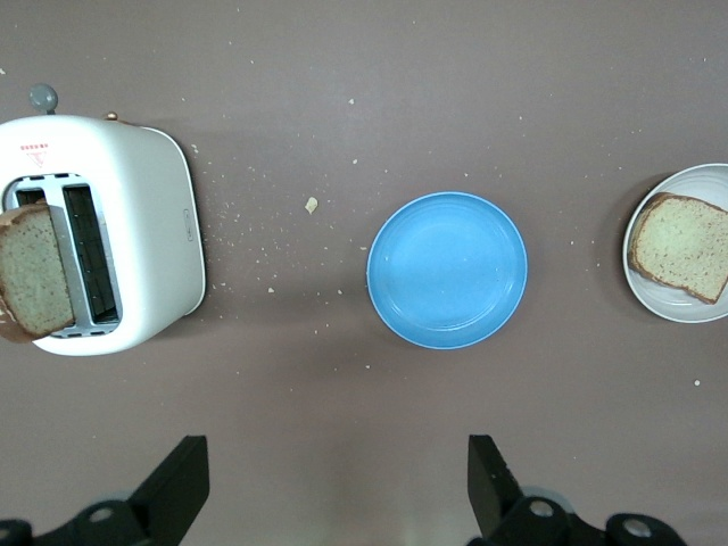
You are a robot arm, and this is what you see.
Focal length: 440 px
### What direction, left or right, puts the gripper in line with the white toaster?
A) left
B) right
A) left

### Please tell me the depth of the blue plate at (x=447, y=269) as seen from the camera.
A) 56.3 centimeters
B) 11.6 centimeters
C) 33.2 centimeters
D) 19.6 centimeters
A) 56.3 centimeters

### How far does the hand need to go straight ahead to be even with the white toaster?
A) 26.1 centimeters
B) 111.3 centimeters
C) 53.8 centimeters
A) 26.1 centimeters

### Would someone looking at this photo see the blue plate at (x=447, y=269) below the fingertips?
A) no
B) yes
A) no

